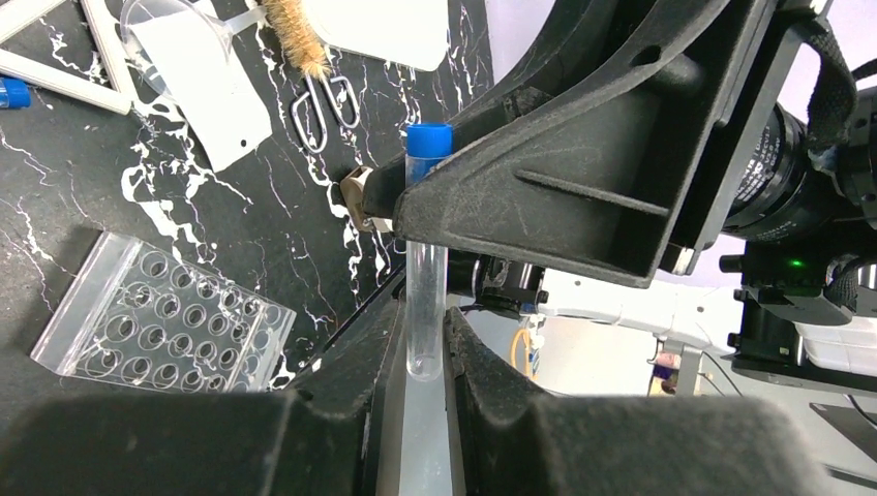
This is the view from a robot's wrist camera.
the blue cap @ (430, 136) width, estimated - 1.2 centimeters
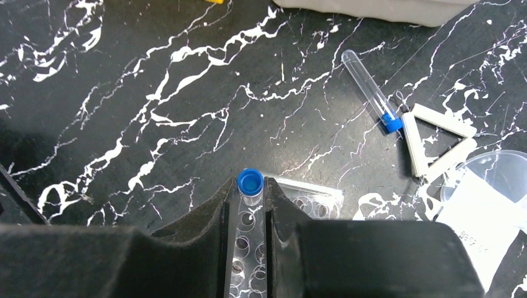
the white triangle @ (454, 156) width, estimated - 5.7 centimeters
